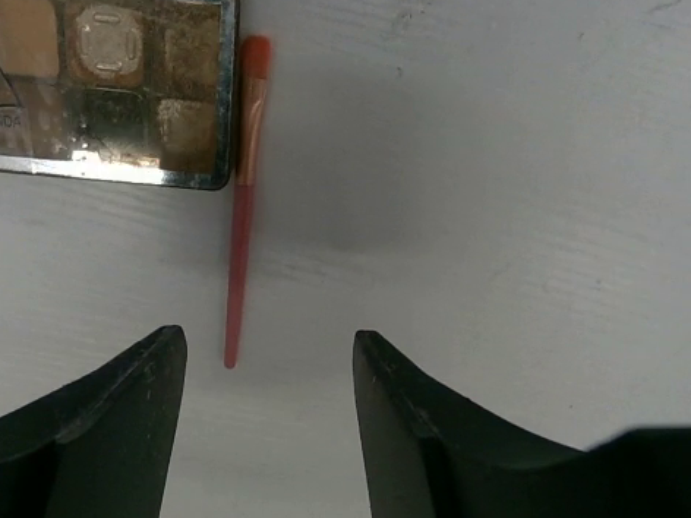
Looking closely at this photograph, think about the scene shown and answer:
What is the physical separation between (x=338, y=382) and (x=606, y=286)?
0.09 metres

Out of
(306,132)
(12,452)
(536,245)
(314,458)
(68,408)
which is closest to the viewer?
(12,452)

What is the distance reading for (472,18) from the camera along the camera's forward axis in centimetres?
14.9

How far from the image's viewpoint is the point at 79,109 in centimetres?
13.9

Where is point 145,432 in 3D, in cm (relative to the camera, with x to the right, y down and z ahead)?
(-3.8, 3.3, 10.5)

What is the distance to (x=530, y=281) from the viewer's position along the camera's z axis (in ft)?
0.62

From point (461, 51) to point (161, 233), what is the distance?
9.7cm

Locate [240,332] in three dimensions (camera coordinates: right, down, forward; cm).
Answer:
(-3.4, 2.4, 18.5)

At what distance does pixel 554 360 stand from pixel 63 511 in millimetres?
175

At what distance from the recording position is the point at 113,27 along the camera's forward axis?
0.428 feet

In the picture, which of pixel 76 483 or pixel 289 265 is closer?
pixel 76 483

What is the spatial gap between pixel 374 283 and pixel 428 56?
6.9 cm

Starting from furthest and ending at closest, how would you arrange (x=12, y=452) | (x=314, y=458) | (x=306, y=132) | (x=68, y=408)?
(x=314, y=458) → (x=306, y=132) → (x=68, y=408) → (x=12, y=452)

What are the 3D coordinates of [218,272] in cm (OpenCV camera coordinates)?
(-3.9, 0.4, 17.4)

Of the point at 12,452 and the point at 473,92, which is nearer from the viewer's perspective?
the point at 12,452

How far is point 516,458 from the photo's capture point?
0.221 ft

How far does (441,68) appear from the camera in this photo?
6.05 inches

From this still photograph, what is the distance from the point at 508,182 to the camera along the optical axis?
17.1 cm

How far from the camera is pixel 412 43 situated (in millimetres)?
150

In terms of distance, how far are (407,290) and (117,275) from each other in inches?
3.58

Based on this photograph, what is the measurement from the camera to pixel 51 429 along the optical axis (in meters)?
0.08

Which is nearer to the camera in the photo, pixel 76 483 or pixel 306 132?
pixel 76 483

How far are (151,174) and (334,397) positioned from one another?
10.1cm
